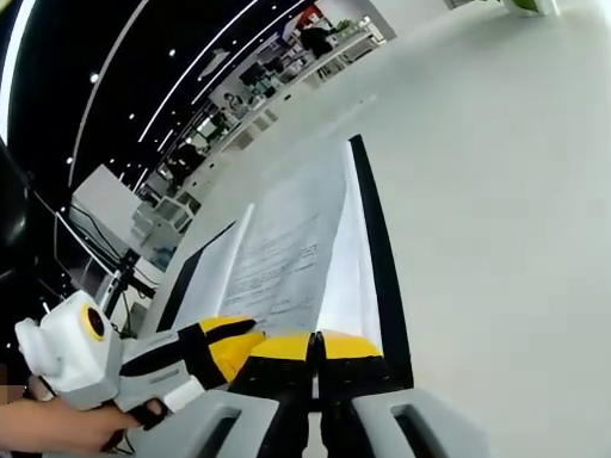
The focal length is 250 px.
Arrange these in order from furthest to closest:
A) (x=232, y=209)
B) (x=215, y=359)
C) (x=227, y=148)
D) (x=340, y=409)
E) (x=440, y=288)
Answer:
(x=227, y=148) > (x=232, y=209) > (x=215, y=359) > (x=440, y=288) > (x=340, y=409)

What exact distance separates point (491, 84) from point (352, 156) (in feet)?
0.656

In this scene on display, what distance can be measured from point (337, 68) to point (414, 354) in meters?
4.450

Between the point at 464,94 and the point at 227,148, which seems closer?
the point at 464,94

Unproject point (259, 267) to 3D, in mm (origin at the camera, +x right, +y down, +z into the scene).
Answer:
(-49, 42, 265)

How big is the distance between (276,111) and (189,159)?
126.00 inches

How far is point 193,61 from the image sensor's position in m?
3.976

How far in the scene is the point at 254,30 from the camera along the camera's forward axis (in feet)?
15.830

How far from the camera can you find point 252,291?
0.244 meters

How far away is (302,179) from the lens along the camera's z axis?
35.1cm

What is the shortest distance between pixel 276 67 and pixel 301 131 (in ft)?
15.590

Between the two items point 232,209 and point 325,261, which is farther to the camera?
point 232,209

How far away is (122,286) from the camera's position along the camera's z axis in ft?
1.931

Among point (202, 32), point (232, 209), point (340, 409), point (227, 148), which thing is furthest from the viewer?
point (202, 32)

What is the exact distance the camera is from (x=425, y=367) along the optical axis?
10.3cm

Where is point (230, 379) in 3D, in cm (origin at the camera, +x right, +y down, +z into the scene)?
(-5.3, 10.7, 15.0)

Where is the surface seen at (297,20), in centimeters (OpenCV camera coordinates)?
(-22.1, -521.8, 471.8)

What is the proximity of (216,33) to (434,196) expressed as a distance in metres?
5.544

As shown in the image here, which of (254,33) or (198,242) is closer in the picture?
(198,242)

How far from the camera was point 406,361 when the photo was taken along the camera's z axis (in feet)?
0.366

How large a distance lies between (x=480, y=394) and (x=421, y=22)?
293.9cm

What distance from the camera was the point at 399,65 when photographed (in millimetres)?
441

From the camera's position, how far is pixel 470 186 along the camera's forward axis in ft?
0.492
